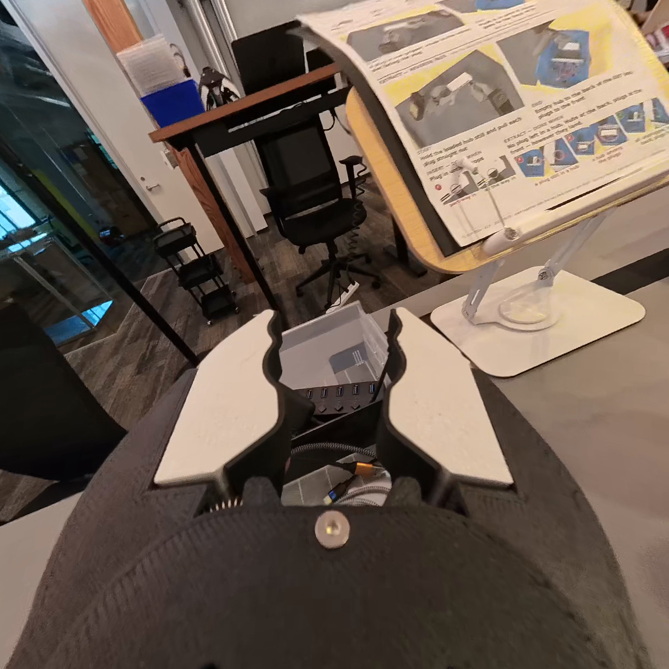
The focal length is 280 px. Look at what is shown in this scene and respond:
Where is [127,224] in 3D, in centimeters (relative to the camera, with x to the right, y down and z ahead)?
(-288.9, -153.5, 390.8)

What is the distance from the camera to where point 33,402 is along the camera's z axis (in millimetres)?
692

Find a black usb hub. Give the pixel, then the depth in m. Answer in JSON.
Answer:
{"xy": [337, 393], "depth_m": 0.375}

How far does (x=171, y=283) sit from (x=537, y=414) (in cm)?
378.5

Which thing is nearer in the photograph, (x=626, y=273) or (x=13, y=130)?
(x=626, y=273)

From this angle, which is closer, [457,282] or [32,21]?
[457,282]

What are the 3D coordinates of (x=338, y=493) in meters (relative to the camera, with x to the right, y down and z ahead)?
(0.004, 0.168, 0.296)

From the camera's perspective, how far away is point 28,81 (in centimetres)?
281.2

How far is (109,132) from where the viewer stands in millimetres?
2808

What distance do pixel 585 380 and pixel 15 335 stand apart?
1.043 m

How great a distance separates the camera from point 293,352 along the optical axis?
1.304 ft

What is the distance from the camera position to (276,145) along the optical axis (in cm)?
175.5

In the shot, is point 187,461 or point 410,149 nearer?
point 187,461

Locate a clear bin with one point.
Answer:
(328, 337)

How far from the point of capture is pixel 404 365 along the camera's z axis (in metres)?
0.092

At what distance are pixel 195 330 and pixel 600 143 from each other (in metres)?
2.475

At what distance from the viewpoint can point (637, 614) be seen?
0.632 ft

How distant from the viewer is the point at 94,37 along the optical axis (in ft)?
8.023

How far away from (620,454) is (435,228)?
272mm
